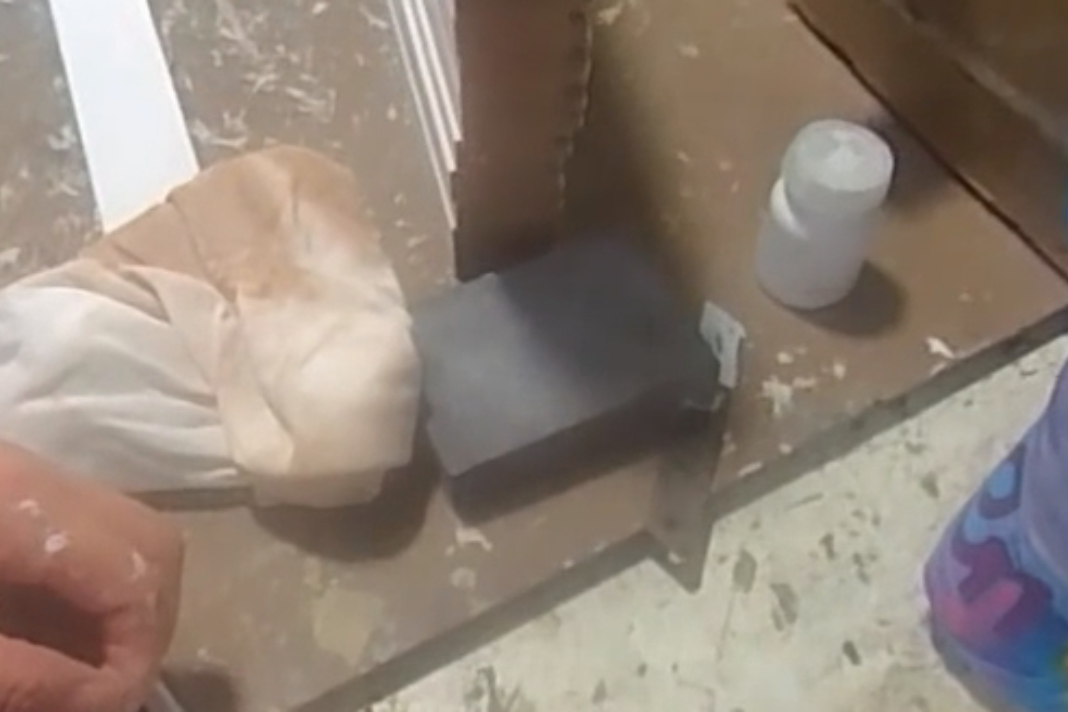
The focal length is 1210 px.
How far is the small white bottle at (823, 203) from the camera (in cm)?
42.3
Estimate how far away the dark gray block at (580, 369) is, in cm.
41.4
